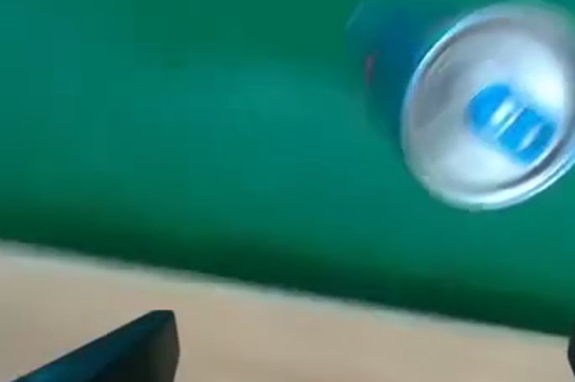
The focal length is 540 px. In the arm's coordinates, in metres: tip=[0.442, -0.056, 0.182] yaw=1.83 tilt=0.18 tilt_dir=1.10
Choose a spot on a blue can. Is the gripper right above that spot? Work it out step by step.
Blue can: pixel (498, 103)
Going straight down, the gripper lands at: (298, 116)
Error right in the picture ≈ 0.042 m
Error up in the picture ≈ 0.034 m
Picture right, in the arm's axes = (cos(yaw), sin(yaw)) = (cos(1.83), sin(1.83)) = (-0.256, 0.967)
Picture up, in the arm's axes = (-sin(yaw), cos(yaw)) = (-0.967, -0.256)
Move = error right · picture right + error up · picture up = 0.042 · (-0.256, 0.967) + 0.034 · (-0.967, -0.256) = (-0.044, 0.032) m
New position = tip + move = (0.442, -0.056) + (-0.044, 0.032) = (0.398, -0.024) m
Length of the move = √((-0.044)² + 0.032²) = 0.054 m
Lined up (within 0.02 m)? 0.054 ≥ 0.02, so no
